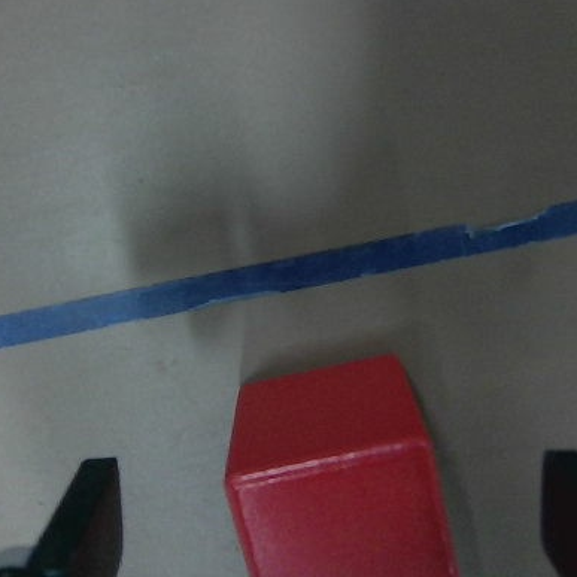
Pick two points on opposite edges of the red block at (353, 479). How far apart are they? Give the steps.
Real size ≈ 5.0 cm
Endpoints: (229, 504), (434, 463)
Size in the image = √((434 − 229)² + (504 − 463)²) = 209 px
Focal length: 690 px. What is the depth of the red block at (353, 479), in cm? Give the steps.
Depth = focal length × real size ÷ size in the image = 690 × 5.0 ÷ 209 = 16.5 cm
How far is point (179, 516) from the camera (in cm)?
21.8
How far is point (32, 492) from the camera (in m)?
0.22
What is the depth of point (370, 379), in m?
0.19
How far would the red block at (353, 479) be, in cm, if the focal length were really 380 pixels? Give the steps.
Depth = focal length × real size ÷ size in the image = 380 × 5.0 ÷ 209 = 9.1 cm
